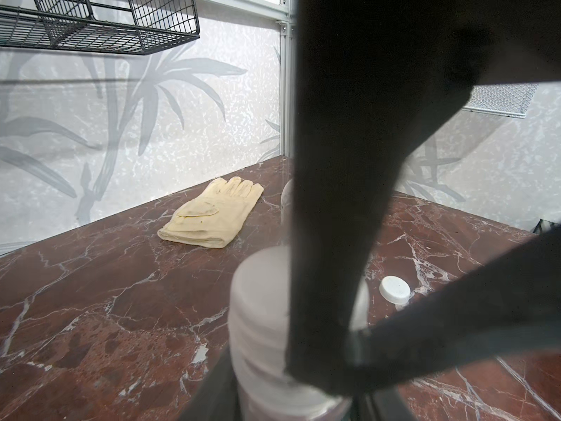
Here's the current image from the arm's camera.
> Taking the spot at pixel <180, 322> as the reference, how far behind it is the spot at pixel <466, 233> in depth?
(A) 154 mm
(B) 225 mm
A
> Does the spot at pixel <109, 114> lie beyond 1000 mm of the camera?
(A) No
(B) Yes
A
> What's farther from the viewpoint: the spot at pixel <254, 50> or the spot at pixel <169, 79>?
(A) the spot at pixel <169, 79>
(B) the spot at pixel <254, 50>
B
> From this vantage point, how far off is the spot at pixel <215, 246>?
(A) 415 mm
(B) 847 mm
A
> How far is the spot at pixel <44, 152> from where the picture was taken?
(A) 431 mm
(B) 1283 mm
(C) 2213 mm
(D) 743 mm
A
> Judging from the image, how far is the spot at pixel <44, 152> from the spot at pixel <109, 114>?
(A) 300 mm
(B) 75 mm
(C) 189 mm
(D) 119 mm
D
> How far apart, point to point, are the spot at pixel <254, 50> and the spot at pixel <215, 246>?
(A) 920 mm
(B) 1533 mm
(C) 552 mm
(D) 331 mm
C
